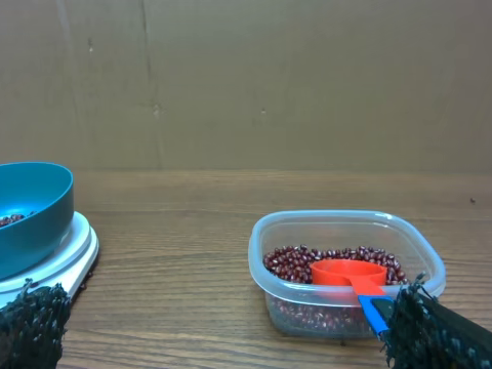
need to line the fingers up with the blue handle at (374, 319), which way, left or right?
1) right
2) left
1)
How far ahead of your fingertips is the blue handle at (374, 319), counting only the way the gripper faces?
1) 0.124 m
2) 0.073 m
2)
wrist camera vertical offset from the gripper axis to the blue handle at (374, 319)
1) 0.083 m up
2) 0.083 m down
2)
